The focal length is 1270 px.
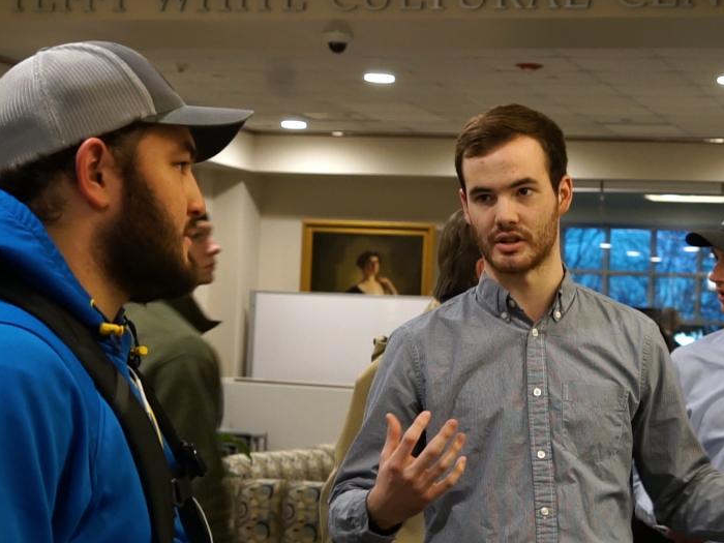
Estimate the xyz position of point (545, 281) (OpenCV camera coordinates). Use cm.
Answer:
(29, 2, 201)

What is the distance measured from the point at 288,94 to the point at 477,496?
28.4 feet

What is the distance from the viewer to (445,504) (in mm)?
1923

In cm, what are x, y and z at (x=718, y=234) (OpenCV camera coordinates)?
(86, -9, 304)

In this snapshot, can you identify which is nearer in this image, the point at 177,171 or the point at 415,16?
the point at 177,171

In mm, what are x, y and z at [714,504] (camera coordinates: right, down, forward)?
(541, 357, 1944)

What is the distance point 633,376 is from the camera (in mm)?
1953

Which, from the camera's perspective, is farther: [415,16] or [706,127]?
[706,127]

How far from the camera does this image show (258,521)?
6.89 meters

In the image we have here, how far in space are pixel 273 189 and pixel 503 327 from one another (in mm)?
12205

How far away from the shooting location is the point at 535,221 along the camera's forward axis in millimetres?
2002

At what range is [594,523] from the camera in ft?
6.09

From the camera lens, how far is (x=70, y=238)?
1234 mm

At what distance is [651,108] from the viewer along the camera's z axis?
10.1 metres

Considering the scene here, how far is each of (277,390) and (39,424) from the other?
971 centimetres

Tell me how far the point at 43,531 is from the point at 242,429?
9779mm

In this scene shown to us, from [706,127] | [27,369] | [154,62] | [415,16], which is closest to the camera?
[27,369]

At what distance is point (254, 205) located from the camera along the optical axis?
14.0 metres

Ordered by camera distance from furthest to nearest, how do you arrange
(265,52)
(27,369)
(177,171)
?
(265,52), (177,171), (27,369)

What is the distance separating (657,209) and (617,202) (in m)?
0.39

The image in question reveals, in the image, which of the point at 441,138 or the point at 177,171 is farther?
the point at 441,138

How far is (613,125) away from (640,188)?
1252 mm

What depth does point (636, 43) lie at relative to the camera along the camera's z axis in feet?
20.4
